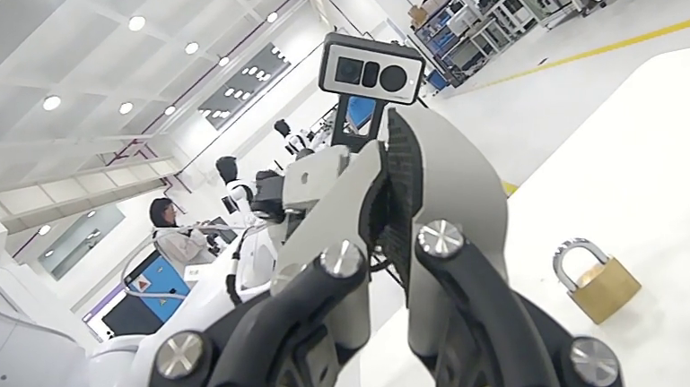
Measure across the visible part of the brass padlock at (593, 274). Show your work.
Actual span: about 4.1 cm
Edge pixels: (571, 297), (611, 257)
Span in the image = sqrt((611 - 571)^2 + (297 - 257)^2) = 57 px
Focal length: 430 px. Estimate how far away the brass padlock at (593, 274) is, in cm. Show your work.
Depth = focal length * actual span / span in the image = 430 * 4.1 / 57 = 30.9 cm
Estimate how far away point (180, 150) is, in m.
6.344
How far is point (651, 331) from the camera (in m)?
0.264
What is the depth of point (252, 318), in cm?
7.3
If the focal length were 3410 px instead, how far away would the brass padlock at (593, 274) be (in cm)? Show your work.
Depth = focal length * actual span / span in the image = 3410 * 4.1 / 57 = 245.3 cm
